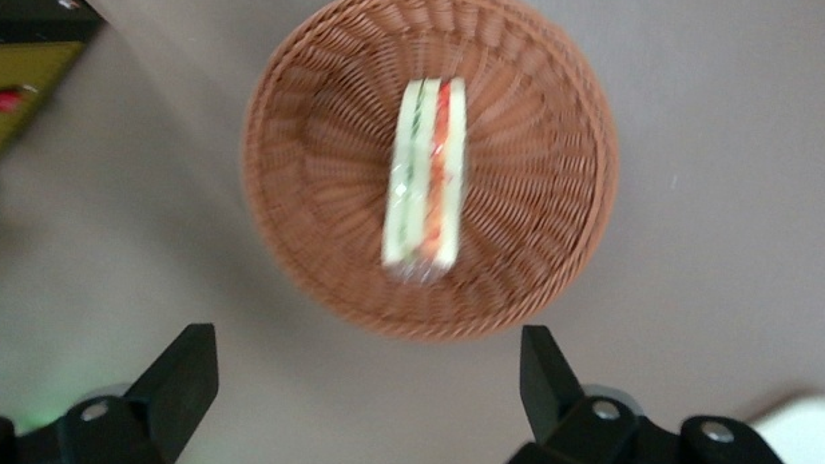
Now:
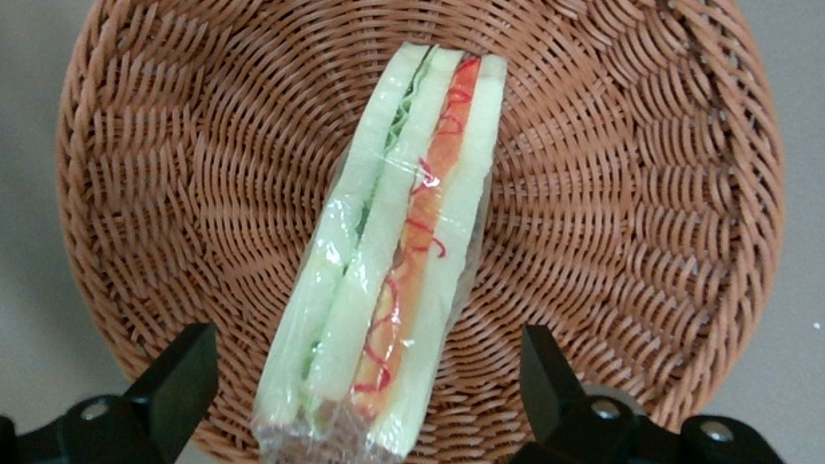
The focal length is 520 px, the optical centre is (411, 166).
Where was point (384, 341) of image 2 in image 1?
[433, 221]
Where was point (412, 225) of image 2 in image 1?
[434, 169]
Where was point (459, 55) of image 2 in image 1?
[439, 81]
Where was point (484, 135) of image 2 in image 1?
[459, 120]
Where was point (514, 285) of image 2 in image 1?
[499, 197]
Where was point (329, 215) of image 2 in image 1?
[395, 174]
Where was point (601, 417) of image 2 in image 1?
on the gripper
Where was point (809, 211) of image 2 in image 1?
[650, 119]
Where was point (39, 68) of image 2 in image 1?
[207, 138]
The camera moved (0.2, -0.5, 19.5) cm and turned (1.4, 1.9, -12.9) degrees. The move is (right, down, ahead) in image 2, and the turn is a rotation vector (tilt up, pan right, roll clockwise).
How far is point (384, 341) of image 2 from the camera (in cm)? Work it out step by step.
In image 1: (433, 221)
Lens distortion: small
With the camera's turn undone = (433, 221) rotated by (-1.4, -1.9, 12.9) degrees = (402, 235)
Parallax in y = 235 - 341 = -106 px
Pixels from centre = 235 - 166 = 69 px
Depth = (focal length * move down - pixels from centre * move ahead) / parallax = (520 * (-0.5) - 69 * 19.5) / (-106) = (-260 - 1345.5) / (-106) = -1605.5 / (-106) = 15.1 cm
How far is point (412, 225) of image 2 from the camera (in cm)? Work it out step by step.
In image 1: (434, 169)
Lens distortion: small
With the camera's turn undone = (434, 169) rotated by (-1.4, -1.9, 12.9) degrees = (414, 185)
Parallax in y = 185 - 225 = -40 px
Pixels from centre = 185 - 166 = 19 px
Depth = (focal length * move down - pixels from centre * move ahead) / parallax = (520 * (-0.5) - 19 * 19.5) / (-40) = (-260 - 370.5) / (-40) = -630.5 / (-40) = 15.8 cm
